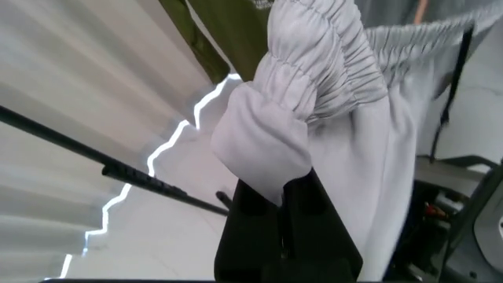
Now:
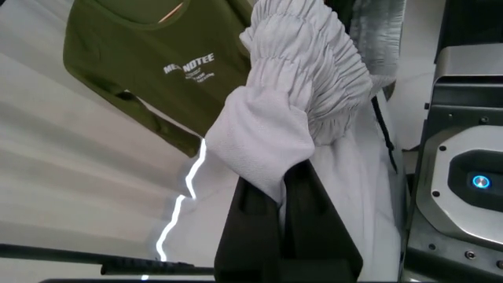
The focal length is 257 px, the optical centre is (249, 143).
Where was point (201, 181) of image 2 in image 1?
[210, 114]
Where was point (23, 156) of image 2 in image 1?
[39, 23]
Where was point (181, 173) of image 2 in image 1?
[192, 98]
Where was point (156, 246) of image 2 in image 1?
[148, 160]
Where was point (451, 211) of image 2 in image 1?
out of view
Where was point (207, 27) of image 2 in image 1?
out of view
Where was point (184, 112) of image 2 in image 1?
[227, 36]
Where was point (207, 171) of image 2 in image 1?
[219, 105]
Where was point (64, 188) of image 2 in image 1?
[74, 73]
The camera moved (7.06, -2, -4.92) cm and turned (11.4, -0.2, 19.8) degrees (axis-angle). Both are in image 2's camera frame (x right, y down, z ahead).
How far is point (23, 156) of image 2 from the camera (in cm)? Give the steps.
Same point in image 1: (39, 23)
Lens distortion: small
Corrected for the turn = (39, 23) rotated by (-11.4, 0.2, -19.8) degrees = (31, 152)
Shift in x = 31 - 23 = 8 px, too small to triangulate
Depth ≈ 97.6 cm
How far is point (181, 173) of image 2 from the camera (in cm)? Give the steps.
Same point in image 1: (192, 98)
Lens distortion: small
Corrected for the turn = (192, 98) rotated by (-11.4, 0.2, -19.8) degrees = (190, 170)
Shift in x = 190 - 181 = 9 px, too small to triangulate
Depth ≈ 159.9 cm
